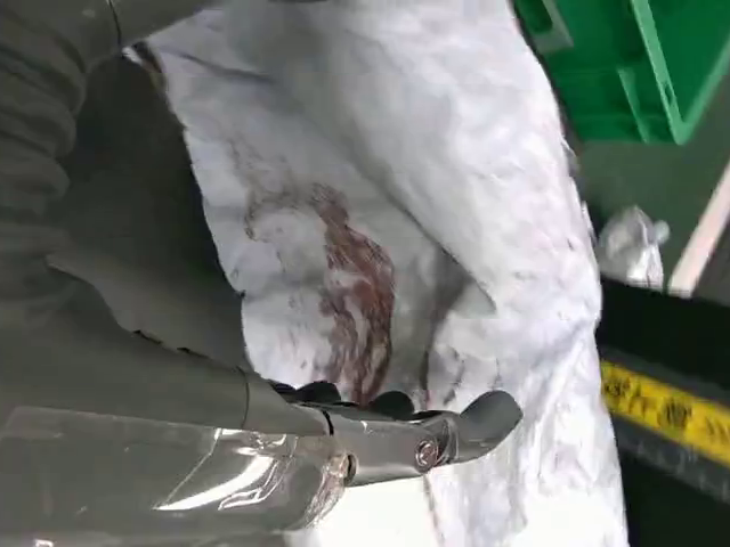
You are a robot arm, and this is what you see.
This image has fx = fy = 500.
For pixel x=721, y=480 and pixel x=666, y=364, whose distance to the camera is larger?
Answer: Pixel x=666, y=364
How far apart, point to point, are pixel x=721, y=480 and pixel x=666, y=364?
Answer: 5 centimeters
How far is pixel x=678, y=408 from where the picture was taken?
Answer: 21 centimeters
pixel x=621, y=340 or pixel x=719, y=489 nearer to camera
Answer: Pixel x=719, y=489
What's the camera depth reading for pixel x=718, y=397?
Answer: 20 centimeters
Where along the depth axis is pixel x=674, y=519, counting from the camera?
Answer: 19 centimeters
